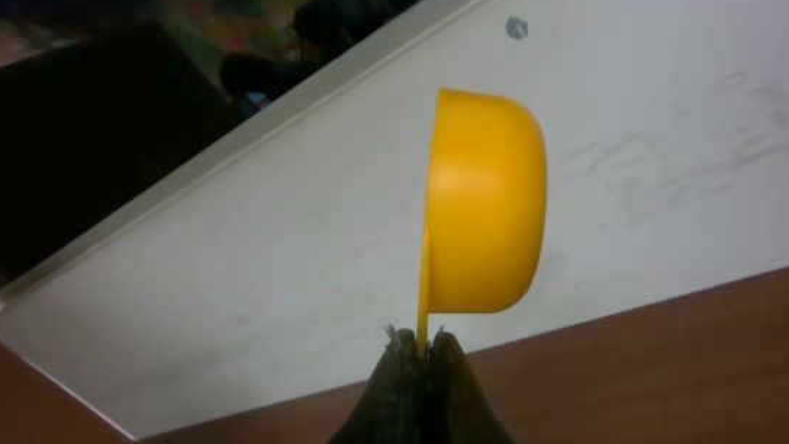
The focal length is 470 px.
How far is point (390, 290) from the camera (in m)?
0.584
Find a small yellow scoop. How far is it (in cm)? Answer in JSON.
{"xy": [488, 167], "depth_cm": 9.9}
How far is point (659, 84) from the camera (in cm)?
39.7
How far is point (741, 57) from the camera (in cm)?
37.4
